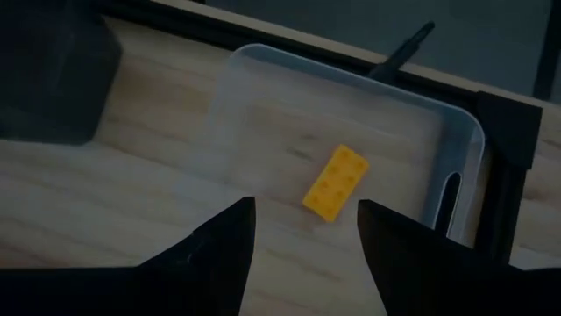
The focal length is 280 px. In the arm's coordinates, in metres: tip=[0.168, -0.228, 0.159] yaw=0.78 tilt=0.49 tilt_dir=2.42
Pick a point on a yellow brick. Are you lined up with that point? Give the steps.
Yellow brick: at (328, 194)
Where the gripper would land: (300, 201)
Offset right in the picture ≈ 0.025 m
Offset up in the picture ≈ 0.006 m
Picture right, in the arm's axes = (cos(yaw), sin(yaw)) = (cos(0.78), sin(0.78)) = (0.711, 0.703)
Picture up, in the arm's axes = (-sin(yaw), cos(yaw)) = (-0.703, 0.711)
Move = offset right × picture right + offset up × picture up = 0.025 × (0.711, 0.703) + 0.006 × (-0.703, 0.711) = (0.014, 0.022) m
Target = tip + move = (0.168, -0.228) + (0.014, 0.022) = (0.182, -0.206) m
Length of the move = √(0.014² + 0.022²) = 0.026 m
Lined up (within 0.02 m)? 0.026 ≥ 0.02, so no
